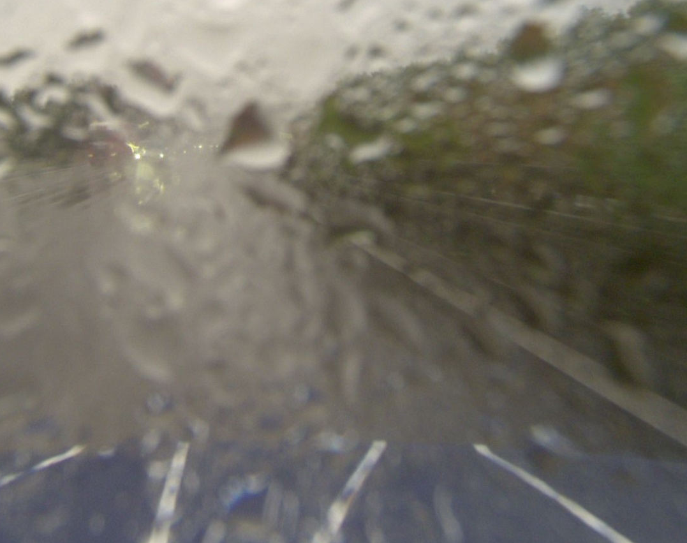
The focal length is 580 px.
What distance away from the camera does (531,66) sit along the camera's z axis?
62.9 meters

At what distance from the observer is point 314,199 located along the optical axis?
15085 millimetres

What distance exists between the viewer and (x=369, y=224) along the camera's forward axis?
34.0ft

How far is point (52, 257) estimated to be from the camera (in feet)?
26.6

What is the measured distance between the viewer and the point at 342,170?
13346 millimetres

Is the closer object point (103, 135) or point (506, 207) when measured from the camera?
point (506, 207)

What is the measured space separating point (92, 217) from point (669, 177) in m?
10.8

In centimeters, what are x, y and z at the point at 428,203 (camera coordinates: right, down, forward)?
(105, -98, 867)

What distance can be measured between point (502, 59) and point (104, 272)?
6346 centimetres

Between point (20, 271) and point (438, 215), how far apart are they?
5794 mm

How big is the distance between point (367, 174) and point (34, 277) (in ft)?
21.1

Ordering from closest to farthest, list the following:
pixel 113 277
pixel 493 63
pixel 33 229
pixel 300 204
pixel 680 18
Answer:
pixel 113 277, pixel 33 229, pixel 300 204, pixel 680 18, pixel 493 63

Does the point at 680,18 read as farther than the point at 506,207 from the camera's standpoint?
Yes

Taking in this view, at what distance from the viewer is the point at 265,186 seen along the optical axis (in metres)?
20.9

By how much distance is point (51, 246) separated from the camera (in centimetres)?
894

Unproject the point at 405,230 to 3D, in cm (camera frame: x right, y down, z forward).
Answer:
(88, -72, 1035)

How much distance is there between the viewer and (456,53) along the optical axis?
248ft

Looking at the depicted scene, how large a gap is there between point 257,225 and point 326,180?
595 centimetres

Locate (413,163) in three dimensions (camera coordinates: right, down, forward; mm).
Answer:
(1039, -1827, 10214)

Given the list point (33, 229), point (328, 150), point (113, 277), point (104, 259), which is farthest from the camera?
point (328, 150)

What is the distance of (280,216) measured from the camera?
12.9 meters

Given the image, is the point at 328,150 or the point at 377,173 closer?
the point at 377,173

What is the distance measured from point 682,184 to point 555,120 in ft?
8.75
